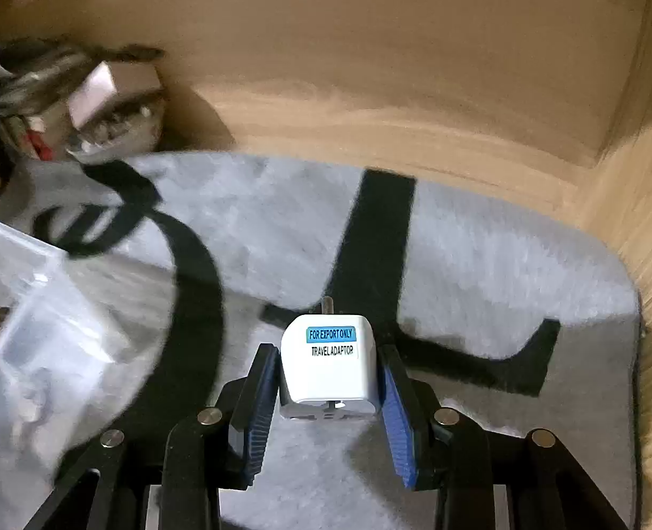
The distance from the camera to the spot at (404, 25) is 0.201 m.
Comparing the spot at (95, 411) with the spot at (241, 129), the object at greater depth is the spot at (241, 129).
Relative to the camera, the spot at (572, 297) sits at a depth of 0.169 m.
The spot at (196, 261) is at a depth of 0.196 m.
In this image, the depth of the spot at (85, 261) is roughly 0.192 m.
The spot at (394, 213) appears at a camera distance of 0.221 m.
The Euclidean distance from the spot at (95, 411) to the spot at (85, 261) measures 0.114 m.
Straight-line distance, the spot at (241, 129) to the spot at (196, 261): 0.172 m.
